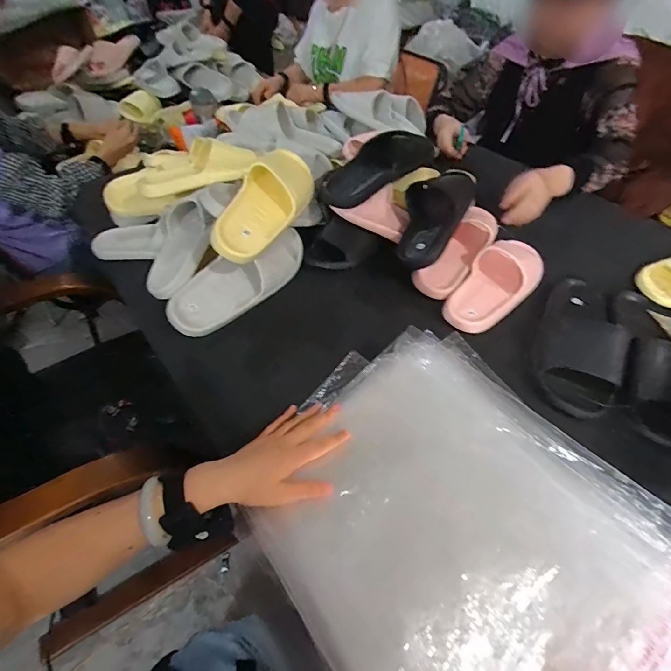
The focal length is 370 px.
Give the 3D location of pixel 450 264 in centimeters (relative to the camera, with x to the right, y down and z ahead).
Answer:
(20.9, -13.0, 68.2)

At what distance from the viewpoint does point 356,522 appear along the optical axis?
0.411 m

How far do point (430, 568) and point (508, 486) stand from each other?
0.125 meters

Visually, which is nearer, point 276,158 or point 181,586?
point 276,158

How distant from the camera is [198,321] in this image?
604 millimetres

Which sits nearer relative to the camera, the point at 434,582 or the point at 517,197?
the point at 434,582

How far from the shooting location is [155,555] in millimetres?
1069

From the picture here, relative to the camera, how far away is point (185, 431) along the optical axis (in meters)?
0.981

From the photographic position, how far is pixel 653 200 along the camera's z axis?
1.181m

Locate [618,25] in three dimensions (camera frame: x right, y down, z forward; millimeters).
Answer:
(674, -740, 892)

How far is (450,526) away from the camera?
0.402m

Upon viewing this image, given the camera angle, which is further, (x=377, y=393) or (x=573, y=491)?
(x=377, y=393)

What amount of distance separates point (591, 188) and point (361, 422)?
0.742 m

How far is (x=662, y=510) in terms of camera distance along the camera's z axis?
0.374m

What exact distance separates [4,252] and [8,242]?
69 millimetres

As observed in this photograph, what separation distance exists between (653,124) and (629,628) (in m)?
1.393

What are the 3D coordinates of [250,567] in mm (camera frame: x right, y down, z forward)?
(-239, 654, 1055)

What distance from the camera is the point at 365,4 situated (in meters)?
1.281

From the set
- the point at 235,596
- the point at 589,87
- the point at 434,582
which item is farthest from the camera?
the point at 235,596

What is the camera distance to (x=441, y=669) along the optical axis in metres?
0.327

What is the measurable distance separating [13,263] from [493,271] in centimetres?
137.7

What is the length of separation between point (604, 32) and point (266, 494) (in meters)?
1.222

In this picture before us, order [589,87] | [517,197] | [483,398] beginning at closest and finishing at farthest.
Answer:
[483,398]
[517,197]
[589,87]
